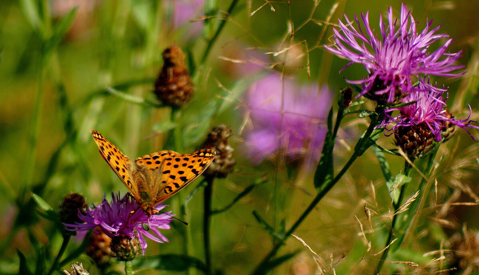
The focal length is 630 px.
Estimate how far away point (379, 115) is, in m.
0.189
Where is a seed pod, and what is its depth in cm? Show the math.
Location: (174, 79)
Edge pixels: (173, 44), (174, 107)
Span in pixels = sqrt((174 - 173)**2 + (107 - 44)**2) = 63 px
Real span ~ 2.4 cm
Depth = focal length * real span / span in pixels = 630 * 2.4 / 63 = 24.0 cm
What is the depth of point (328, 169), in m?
0.198
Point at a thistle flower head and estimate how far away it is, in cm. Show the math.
Location: (124, 220)
Edge pixels: (65, 224), (169, 226)
Span in pixels = sqrt((169 - 65)**2 + (226 - 224)**2) = 104 px
Real span ~ 3.4 cm
Depth = focal length * real span / span in pixels = 630 * 3.4 / 104 = 20.6 cm
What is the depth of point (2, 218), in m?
0.311
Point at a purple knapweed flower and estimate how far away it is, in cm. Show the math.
Location: (393, 54)
Edge pixels: (325, 46), (462, 67)
Span in pixels = sqrt((462 - 325)**2 + (67 - 46)**2) = 139 px
Real span ~ 4.1 cm
Depth = focal length * real span / span in pixels = 630 * 4.1 / 139 = 18.6 cm
